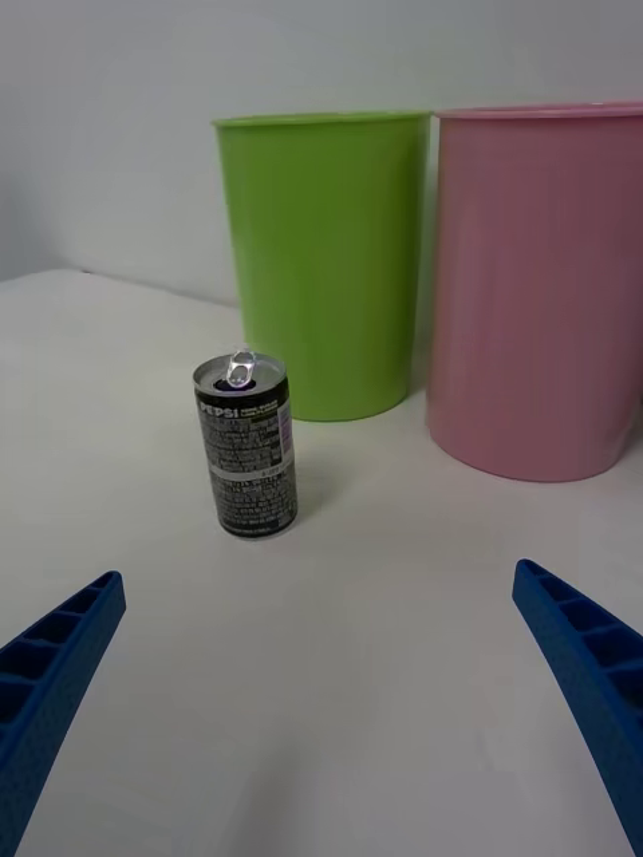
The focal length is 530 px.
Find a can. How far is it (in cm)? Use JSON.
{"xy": [244, 411], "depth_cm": 27.5}
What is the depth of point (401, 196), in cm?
36.3
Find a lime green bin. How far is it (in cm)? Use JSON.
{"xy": [327, 239], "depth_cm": 36.0}
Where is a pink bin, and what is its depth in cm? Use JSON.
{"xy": [539, 301], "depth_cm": 29.9}
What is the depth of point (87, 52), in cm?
61.6
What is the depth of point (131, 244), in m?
0.74
